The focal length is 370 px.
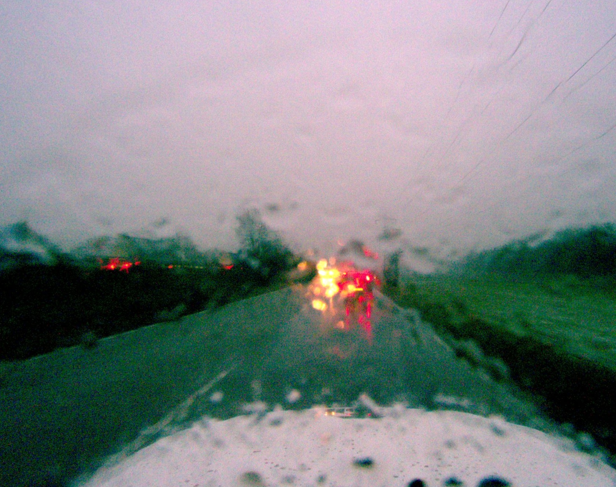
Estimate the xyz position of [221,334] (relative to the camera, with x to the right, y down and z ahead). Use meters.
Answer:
(-2.07, 2.22, 9.23)

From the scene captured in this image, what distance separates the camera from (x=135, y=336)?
9.58 meters

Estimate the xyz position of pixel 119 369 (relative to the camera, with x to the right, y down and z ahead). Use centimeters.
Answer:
(-299, 202, 620)

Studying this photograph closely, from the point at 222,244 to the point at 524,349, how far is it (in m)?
78.7

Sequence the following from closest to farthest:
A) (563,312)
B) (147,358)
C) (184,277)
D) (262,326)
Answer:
1. (147,358)
2. (262,326)
3. (563,312)
4. (184,277)

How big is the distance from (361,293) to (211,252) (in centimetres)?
6630

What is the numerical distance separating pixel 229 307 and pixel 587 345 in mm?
19211

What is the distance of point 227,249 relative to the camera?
268 feet

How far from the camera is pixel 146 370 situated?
6020mm

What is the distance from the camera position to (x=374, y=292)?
19.2m

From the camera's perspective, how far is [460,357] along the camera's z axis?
6110 mm

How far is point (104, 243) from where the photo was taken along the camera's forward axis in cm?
4426

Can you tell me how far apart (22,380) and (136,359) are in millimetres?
1519

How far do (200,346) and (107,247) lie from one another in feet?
136

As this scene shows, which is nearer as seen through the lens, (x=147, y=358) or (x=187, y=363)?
(x=187, y=363)

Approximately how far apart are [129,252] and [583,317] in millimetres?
46955

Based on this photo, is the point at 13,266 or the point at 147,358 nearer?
the point at 147,358

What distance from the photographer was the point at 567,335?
22431 millimetres

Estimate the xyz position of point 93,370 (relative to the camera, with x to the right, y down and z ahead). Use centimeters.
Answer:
(-341, 203, 625)

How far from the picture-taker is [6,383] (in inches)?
224

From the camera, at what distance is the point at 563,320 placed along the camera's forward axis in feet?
90.3

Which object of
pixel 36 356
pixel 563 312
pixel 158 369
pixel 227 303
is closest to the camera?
pixel 158 369

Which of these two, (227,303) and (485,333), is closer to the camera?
(485,333)
